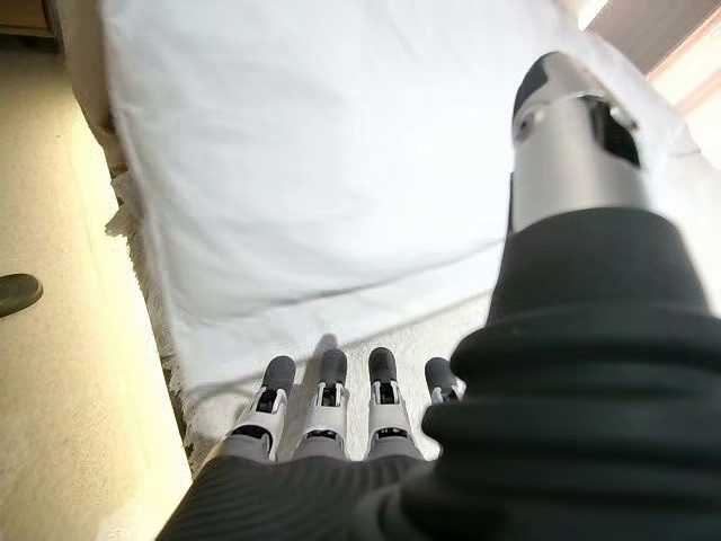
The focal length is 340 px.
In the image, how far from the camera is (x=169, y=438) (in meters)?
0.528
